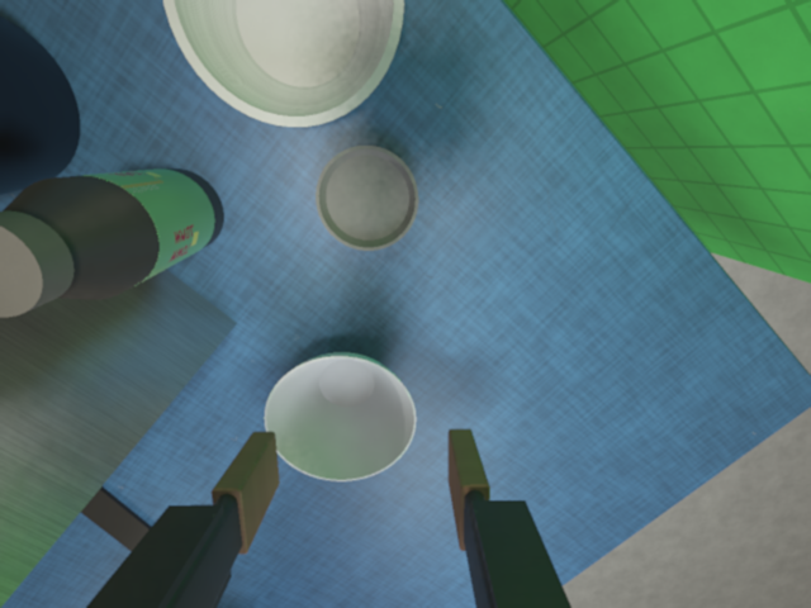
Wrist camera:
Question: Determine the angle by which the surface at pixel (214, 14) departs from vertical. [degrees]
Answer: 33 deg

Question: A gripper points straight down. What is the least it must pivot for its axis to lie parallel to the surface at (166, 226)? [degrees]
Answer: 0 deg

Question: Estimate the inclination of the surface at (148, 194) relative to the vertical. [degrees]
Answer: 0 deg

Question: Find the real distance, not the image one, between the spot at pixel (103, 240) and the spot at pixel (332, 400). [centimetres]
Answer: 17 cm

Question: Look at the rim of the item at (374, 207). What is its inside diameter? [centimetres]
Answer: 5 cm

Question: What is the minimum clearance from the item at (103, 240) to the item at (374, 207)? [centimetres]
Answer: 5 cm

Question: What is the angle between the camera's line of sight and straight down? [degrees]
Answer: 21 deg

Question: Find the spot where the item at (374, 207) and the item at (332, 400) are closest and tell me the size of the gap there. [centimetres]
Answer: 6 cm

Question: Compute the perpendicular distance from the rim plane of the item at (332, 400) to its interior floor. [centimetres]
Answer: 4 cm

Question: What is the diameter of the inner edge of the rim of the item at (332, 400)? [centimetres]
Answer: 9 cm

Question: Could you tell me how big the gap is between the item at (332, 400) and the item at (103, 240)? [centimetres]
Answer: 8 cm

